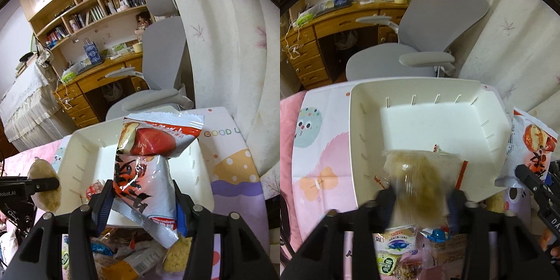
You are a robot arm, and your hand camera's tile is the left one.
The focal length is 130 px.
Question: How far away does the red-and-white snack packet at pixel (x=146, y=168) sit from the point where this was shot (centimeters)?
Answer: It's 9.8 cm away.

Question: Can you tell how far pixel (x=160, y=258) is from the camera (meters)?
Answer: I'd say 0.149 m.

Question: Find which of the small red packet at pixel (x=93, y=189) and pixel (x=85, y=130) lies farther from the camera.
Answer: That's pixel (x=85, y=130).

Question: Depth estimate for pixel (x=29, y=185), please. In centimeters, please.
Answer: About 10.7 cm from the camera.

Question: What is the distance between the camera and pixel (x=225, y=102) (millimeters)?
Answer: Pixel (x=225, y=102) sits about 367 mm away.

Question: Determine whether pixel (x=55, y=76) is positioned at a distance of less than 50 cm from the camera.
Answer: nope

